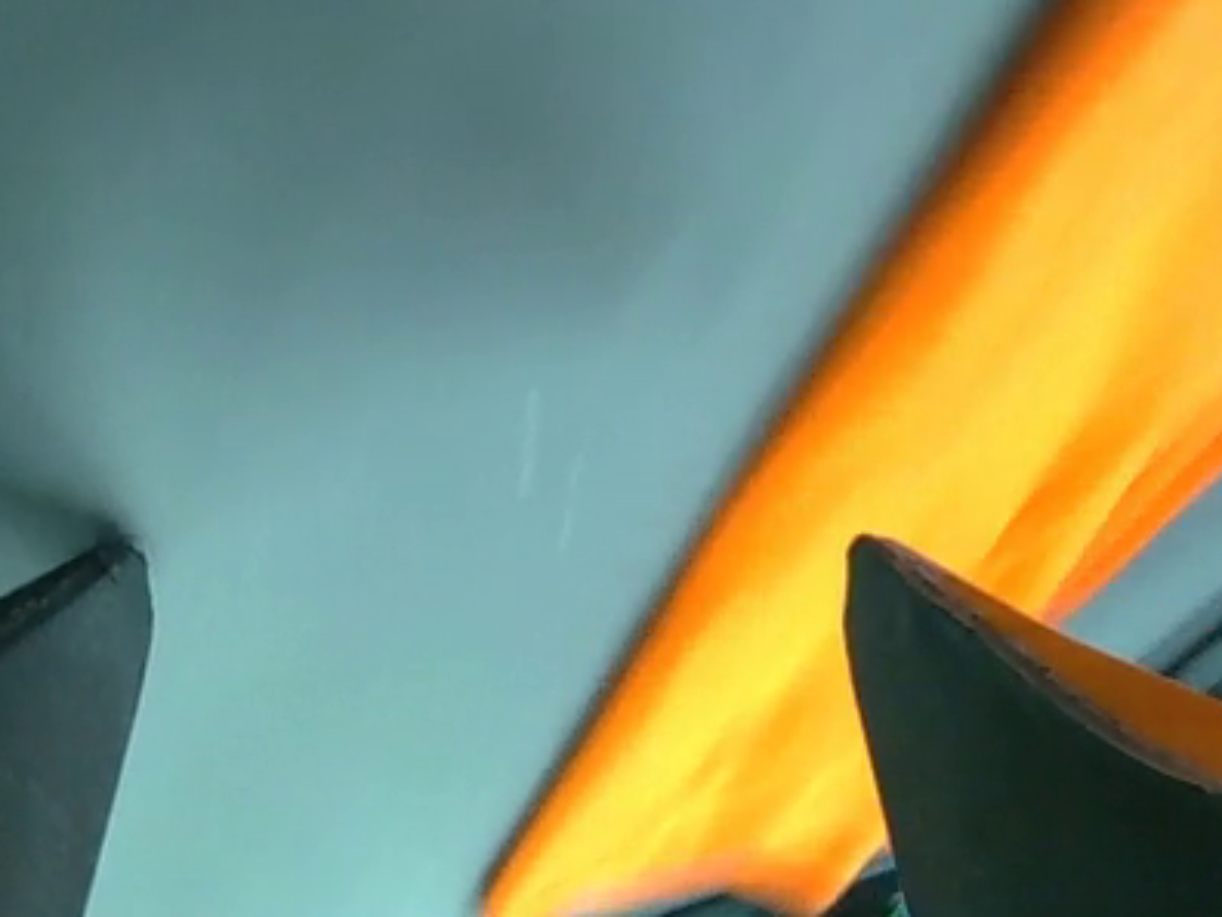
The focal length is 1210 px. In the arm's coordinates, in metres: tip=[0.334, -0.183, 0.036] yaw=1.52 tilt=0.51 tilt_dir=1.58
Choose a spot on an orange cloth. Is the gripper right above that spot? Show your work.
Orange cloth: pixel (1195, 192)
Where the gripper would land: (409, 448)
Offset right in the picture ≈ 0.137 m
Offset up in the picture ≈ -0.001 m
Picture right, in the arm's axes = (cos(yaw), sin(yaw)) = (cos(1.52), sin(1.52)) = (0.051, 0.999)
Picture up, in the arm's axes = (-sin(yaw), cos(yaw)) = (-0.999, 0.051)
Move = offset right × picture right + offset up × picture up = 0.137 × (0.051, 0.999) + (-0.001) × (-0.999, 0.051) = (0.008, 0.137) m
Target = tip + move = (0.334, -0.183) + (0.008, 0.137) = (0.342, -0.046) m
Distance to move = √(0.008² + 0.137²) = 0.137 m
Lined up (within 0.02 m)? 0.137 ≥ 0.02, so no
